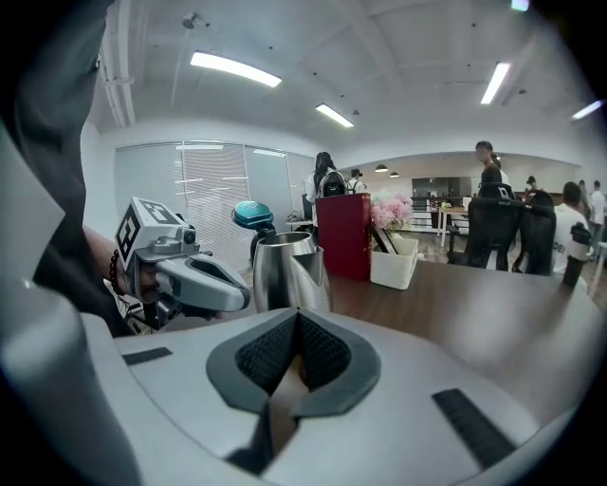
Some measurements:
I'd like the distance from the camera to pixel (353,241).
0.428 meters
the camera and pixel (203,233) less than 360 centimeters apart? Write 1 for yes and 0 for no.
1
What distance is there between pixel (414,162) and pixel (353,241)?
4.987 meters
